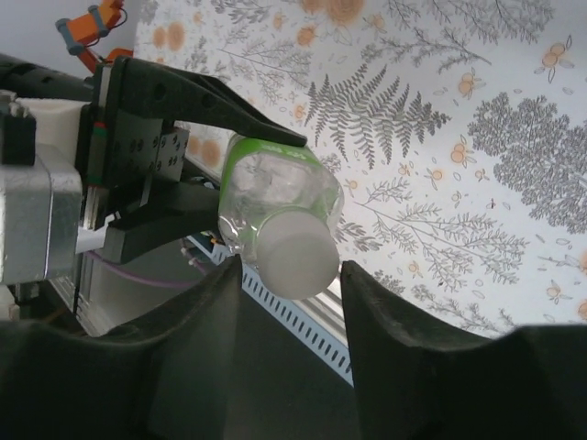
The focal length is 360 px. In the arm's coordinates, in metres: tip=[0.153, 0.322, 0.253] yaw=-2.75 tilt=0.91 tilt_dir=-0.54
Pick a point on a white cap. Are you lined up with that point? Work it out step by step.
White cap: at (293, 259)
Spot straight below the gripper: (291, 264)
Error right in the image ≈ 0.007 m
Error up in the image ≈ 0.006 m
Image right, in the arm's axes = (cos(yaw), sin(yaw)) = (cos(-2.75), sin(-2.75)) = (-0.924, -0.382)
Image up, in the arm's axes = (-sin(yaw), cos(yaw)) = (0.382, -0.924)
Move = error right × image right + error up × image up = 0.007 × (-0.924, -0.382) + 0.006 × (0.382, -0.924) = (-0.004, -0.008) m
Target = tip + move = (0.153, 0.322) + (-0.004, -0.008) = (0.149, 0.314) m
Length of the move = √((-0.004)² + (-0.008)²) = 0.009 m
Lined up (within 0.02 m)? 0.009 < 0.02, so yes
